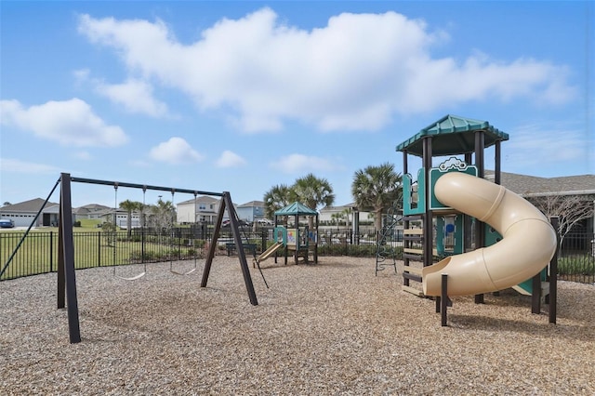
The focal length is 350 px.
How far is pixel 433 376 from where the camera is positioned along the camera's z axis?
159 inches

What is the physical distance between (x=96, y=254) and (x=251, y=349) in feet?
60.3

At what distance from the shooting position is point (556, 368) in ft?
14.1

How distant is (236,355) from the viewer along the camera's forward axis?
183 inches

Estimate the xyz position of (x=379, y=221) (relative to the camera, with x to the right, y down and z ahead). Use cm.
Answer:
(545, 157, 2328)

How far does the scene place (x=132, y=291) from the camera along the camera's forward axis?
888 cm

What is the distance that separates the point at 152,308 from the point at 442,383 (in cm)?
565

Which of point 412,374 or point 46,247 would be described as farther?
point 46,247

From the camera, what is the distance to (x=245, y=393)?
3635 mm

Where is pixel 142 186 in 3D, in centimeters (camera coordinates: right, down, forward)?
(-351, -26, 796)

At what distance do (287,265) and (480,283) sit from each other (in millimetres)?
9597

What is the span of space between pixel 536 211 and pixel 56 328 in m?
8.65

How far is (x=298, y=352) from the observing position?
15.5ft

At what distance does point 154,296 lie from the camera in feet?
27.2

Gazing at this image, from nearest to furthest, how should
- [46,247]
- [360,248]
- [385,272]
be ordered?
[385,272] < [360,248] < [46,247]

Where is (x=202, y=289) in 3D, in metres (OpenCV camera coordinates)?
(-2.45, 2.35, 9.02)

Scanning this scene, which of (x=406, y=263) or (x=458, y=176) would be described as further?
(x=406, y=263)

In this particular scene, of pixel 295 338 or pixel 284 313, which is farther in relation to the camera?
pixel 284 313

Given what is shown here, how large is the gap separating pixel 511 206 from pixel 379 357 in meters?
4.00

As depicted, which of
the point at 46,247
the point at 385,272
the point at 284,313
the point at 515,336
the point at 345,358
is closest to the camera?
the point at 345,358

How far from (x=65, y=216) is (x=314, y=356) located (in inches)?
187

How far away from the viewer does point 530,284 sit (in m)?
7.07

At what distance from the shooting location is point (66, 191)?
6117 mm
